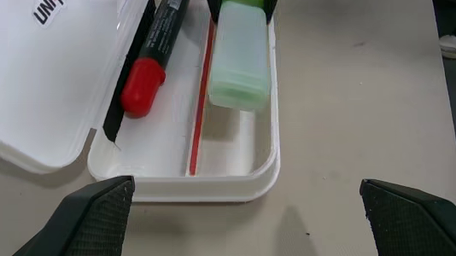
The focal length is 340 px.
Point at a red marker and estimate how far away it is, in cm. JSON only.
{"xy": [147, 75], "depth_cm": 18.6}
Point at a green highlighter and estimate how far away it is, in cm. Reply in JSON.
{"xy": [238, 85], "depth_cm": 14.9}
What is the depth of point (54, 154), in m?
0.15
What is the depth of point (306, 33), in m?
0.23
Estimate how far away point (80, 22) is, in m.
0.19
